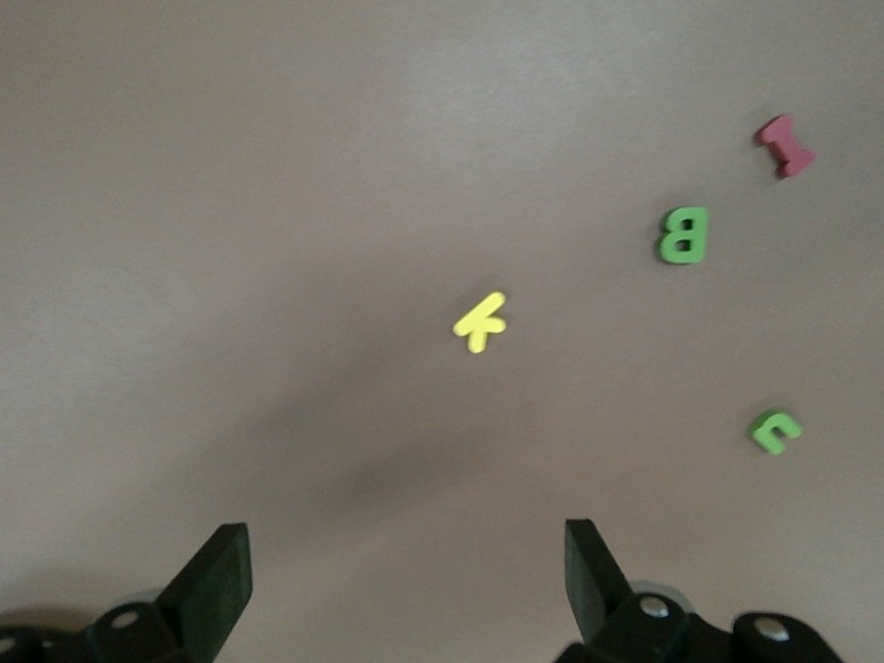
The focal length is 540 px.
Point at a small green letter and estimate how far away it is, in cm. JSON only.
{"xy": [683, 242], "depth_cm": 30.5}
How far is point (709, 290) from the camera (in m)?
0.314
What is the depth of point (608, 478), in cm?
34.2
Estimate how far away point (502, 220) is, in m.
0.300
